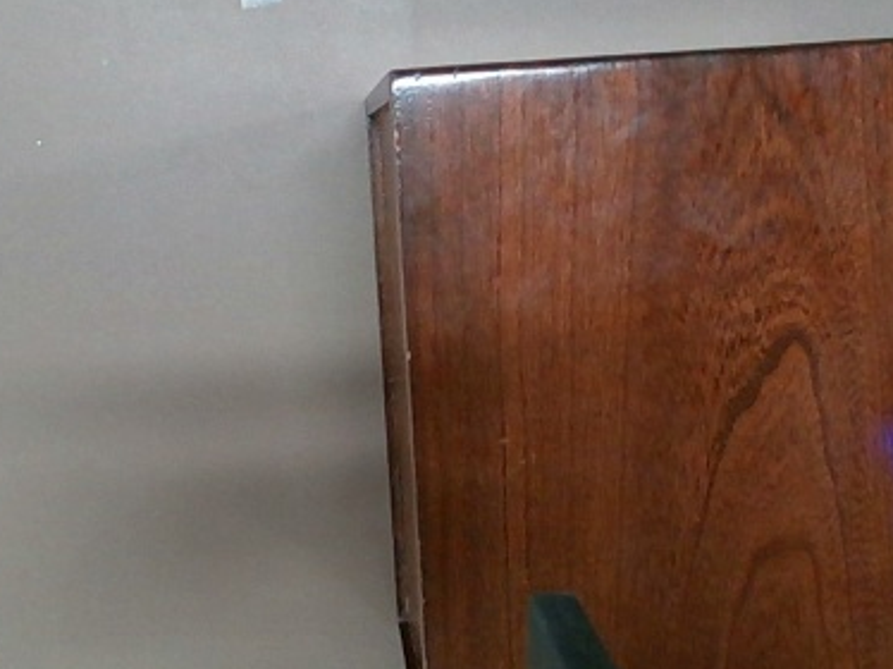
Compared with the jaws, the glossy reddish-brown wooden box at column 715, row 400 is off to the right.
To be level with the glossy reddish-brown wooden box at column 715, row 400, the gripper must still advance 21.3 cm.
